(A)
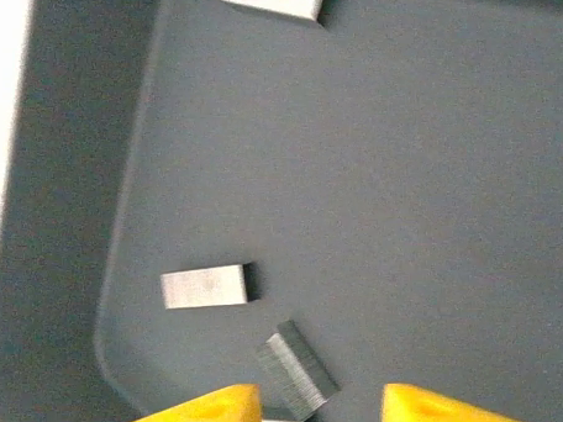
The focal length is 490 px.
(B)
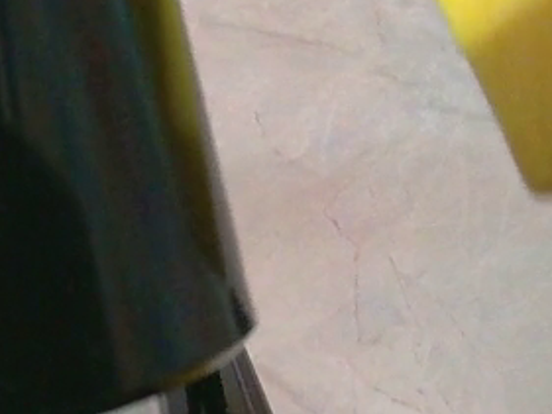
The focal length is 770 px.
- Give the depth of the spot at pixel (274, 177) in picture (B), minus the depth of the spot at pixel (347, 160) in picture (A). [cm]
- 32.5 centimeters.
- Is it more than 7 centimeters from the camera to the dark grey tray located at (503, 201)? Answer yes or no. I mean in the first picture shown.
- Yes.
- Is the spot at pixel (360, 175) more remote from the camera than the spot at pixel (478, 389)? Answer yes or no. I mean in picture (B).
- Yes.
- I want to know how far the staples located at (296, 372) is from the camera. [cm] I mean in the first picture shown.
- 14.7 centimeters.
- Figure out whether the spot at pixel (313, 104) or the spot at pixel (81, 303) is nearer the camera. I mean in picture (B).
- The spot at pixel (81, 303).
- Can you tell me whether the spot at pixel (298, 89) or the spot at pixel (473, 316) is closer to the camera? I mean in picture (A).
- The spot at pixel (473, 316).
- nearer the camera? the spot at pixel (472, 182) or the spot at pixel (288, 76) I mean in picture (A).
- The spot at pixel (472, 182).
